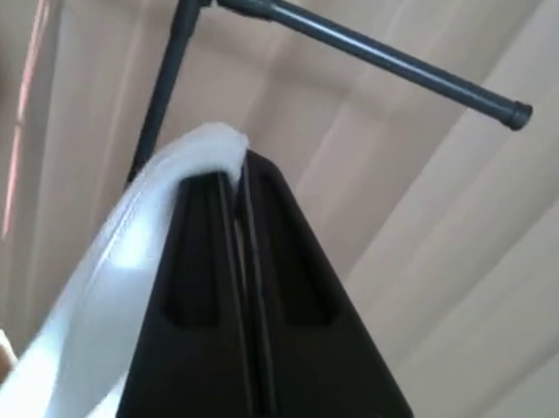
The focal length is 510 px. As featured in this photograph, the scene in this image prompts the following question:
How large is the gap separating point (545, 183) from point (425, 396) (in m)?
0.51

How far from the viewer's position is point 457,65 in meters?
0.71

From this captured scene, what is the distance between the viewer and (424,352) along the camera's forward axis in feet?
3.31

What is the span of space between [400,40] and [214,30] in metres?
0.26

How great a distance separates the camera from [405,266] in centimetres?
91.1

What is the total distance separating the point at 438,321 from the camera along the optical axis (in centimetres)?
95.8

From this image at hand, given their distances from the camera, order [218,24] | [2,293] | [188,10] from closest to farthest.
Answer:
1. [188,10]
2. [218,24]
3. [2,293]

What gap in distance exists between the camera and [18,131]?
2.995 ft

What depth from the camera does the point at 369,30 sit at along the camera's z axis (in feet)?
2.32

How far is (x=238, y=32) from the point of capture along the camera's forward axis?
0.73 meters

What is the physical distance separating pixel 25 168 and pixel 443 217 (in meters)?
0.76

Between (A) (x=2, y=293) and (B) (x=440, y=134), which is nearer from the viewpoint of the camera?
(B) (x=440, y=134)

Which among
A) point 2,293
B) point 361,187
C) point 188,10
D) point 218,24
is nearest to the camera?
point 188,10

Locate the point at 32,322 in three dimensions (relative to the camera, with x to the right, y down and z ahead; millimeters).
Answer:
(-602, 282, 1182)

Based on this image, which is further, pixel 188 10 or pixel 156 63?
pixel 156 63

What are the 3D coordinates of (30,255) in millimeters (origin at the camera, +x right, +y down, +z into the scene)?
(-539, 103, 1048)

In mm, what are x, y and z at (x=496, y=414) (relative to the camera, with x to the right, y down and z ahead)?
(402, 386, 1050)

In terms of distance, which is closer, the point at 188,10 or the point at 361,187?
the point at 188,10

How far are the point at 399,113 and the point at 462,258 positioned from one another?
0.27 metres

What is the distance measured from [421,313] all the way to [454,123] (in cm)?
36.4

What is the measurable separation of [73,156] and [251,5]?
59.6cm

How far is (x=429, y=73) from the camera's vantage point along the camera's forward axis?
0.45 m

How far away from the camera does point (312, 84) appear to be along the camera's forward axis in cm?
77.8
